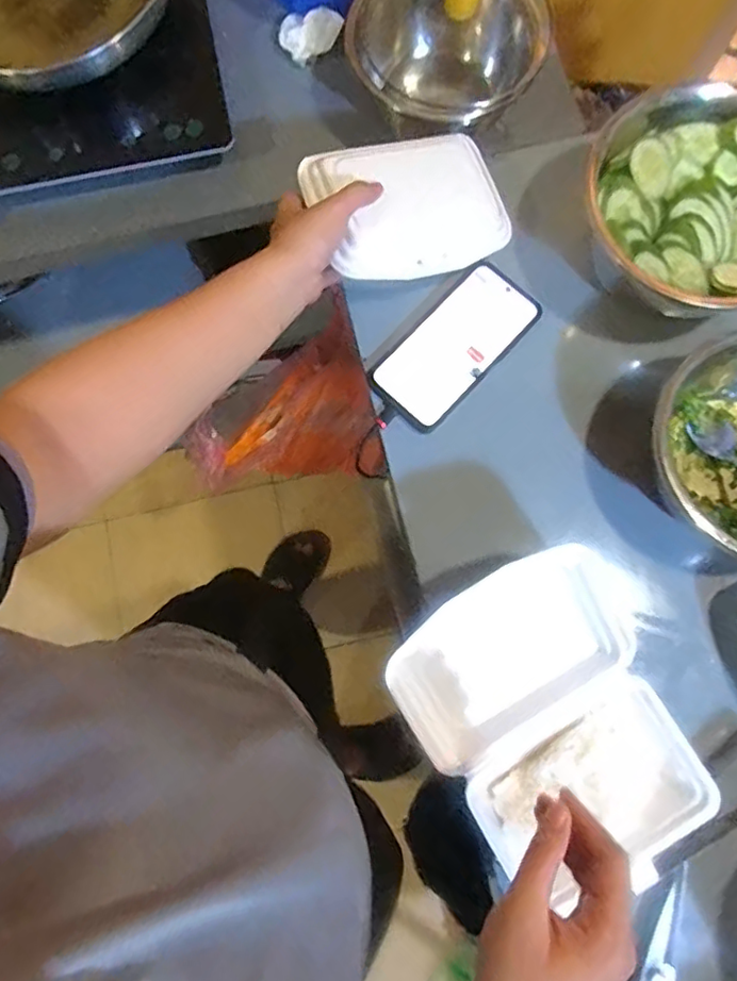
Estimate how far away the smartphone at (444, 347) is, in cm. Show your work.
Edges: (513, 283), (393, 411)
Physical size across the line of sight ≈ 16.7 cm
Apparent size = √((513 − 393)² + (411 − 283)²) = 175 px
Focal length ≈ 610 px
Distance = focal length × physical size ÷ apparent size = 610 × 16.7 ÷ 175 = 58.2 cm
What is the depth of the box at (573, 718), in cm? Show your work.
Edges: (472, 586), (656, 883)
Physical size across the line of sight ≈ 27.3 cm
Apparent size = √((656 − 472)² + (883 − 586)²) = 349 px
Distance = focal length × physical size ÷ apparent size = 610 × 27.3 ÷ 349 = 47.7 cm
